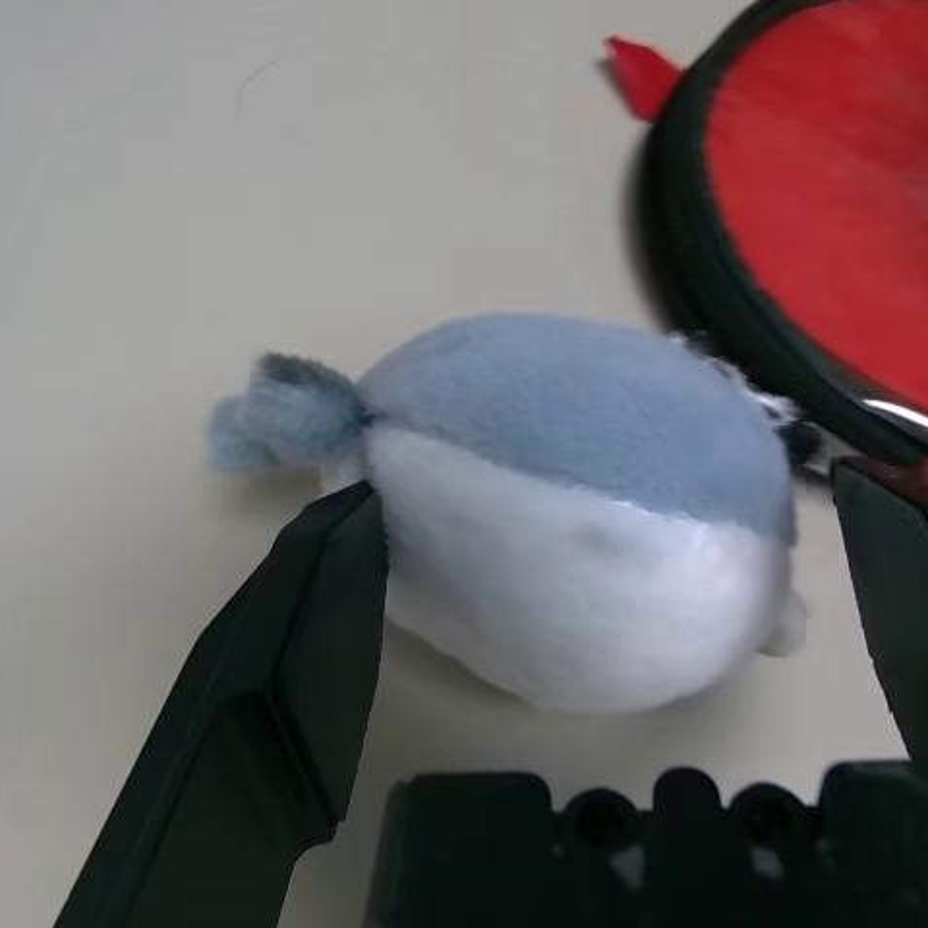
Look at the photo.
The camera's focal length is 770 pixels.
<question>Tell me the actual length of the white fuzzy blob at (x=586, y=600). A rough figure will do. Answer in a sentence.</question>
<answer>The longest side of the white fuzzy blob at (x=586, y=600) is approximately 0.06 m.</answer>
